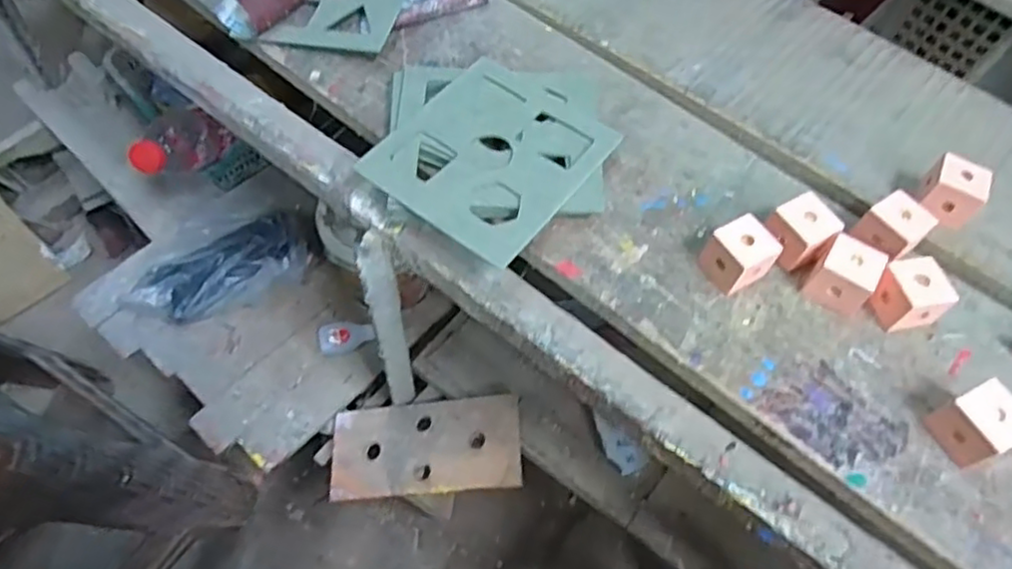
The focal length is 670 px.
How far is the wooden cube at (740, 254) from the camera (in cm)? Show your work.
Edges: (709, 282), (765, 227)
True span ≈ 4.8 cm
Apparent span = √((765 − 709)² + (282 − 227)²) = 78 px
Distance from the camera = focal length × true span / apparent span = 670 × 4.8 / 78 = 41.2 cm
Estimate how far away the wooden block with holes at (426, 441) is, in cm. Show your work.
Edges: (332, 454), (520, 439)
True span ≈ 18.8 cm
Apparent span = √((520 − 332)² + (454 − 439)²) = 189 px
Distance from the camera = focal length × true span / apparent span = 670 × 18.8 / 189 = 66.6 cm
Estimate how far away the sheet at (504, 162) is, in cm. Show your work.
Edges: (565, 82), (429, 223)
True span ≈ 12.9 cm
Apparent span = √((565 − 429)² + (223 − 82)²) = 196 px
Distance from the camera = focal length × true span / apparent span = 670 × 12.9 / 196 = 44.1 cm
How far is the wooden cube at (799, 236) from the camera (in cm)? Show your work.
Edges: (776, 263), (832, 211)
True span ≈ 4.8 cm
Apparent span = √((832 − 776)² + (263 − 211)²) = 76 px
Distance from the camera = focal length × true span / apparent span = 670 × 4.8 / 76 = 42.3 cm
